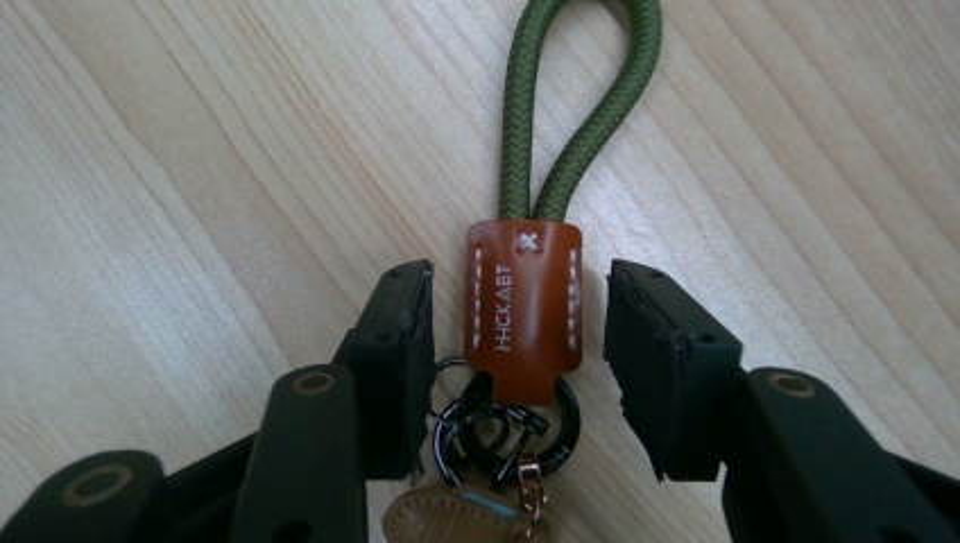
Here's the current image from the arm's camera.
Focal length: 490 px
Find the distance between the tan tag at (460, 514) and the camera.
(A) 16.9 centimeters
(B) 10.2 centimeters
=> (B) 10.2 centimeters
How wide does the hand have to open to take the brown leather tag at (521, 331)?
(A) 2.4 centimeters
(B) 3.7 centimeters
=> (A) 2.4 centimeters
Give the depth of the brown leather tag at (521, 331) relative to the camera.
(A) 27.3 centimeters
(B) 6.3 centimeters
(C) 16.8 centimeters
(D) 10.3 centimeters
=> (D) 10.3 centimeters
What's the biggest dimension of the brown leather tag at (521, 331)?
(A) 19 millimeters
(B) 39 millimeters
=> (B) 39 millimeters
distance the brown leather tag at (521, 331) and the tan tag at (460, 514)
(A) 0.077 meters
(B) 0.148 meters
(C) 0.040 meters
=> (C) 0.040 meters
